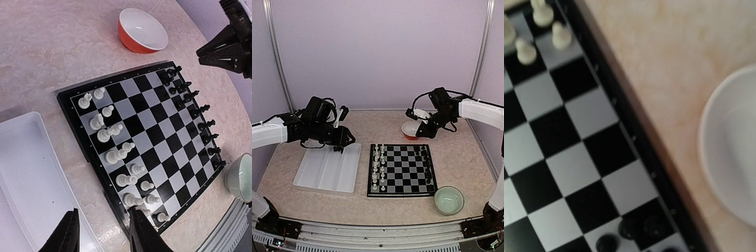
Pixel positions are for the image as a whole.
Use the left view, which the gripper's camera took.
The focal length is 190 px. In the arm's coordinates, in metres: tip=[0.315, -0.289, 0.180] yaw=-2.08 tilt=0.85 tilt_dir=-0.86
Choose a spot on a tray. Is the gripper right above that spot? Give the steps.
Tray: pixel (22, 178)
Spot straight below the gripper: (60, 198)
Offset right in the picture ~ -0.054 m
Offset up in the picture ~ 0.026 m
Picture right, in the arm's axes = (cos(yaw), sin(yaw)) = (cos(-2.08), sin(-2.08)) = (-0.487, -0.873)
Picture up, in the arm's axes = (-sin(yaw), cos(yaw)) = (0.873, -0.487)
Move = offset right * picture right + offset up * picture up = -0.054 * (-0.487, -0.873) + 0.026 * (0.873, -0.487) = (0.049, 0.034) m
Target = tip + move = (0.315, -0.289) + (0.049, 0.034) = (0.364, -0.255) m
Length of the move = sqrt(0.049**2 + 0.034**2) = 0.060 m
Lined up (within 0.02 m)? 0.060 >= 0.02, so no
